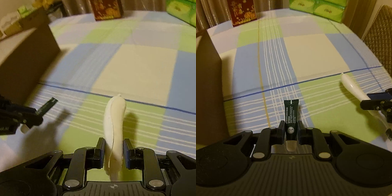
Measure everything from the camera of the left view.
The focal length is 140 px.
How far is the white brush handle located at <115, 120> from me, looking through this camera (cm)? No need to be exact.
About 15 centimeters
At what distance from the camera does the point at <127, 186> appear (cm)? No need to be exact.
About 5 centimeters
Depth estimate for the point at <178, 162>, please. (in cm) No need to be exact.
About 7 centimeters
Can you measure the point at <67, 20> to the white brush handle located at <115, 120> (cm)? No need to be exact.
About 67 centimeters
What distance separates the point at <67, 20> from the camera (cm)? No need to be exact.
About 65 centimeters
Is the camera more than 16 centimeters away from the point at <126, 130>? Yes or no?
Yes
